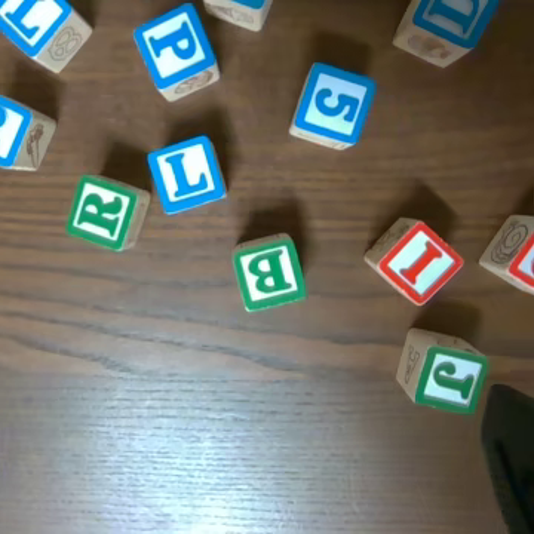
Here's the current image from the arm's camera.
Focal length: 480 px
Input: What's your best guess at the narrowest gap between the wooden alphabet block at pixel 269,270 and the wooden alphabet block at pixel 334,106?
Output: 4.5 centimetres
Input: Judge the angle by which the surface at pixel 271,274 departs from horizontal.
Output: 1 degree
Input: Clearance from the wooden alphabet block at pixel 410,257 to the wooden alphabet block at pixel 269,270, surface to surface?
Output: 3.1 centimetres
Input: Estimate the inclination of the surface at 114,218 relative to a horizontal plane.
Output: 1 degree
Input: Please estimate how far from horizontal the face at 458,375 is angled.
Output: 0 degrees
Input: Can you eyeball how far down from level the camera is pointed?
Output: 81 degrees
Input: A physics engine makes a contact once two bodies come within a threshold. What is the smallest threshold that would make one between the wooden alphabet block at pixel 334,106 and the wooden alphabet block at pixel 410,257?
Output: 4.3 centimetres
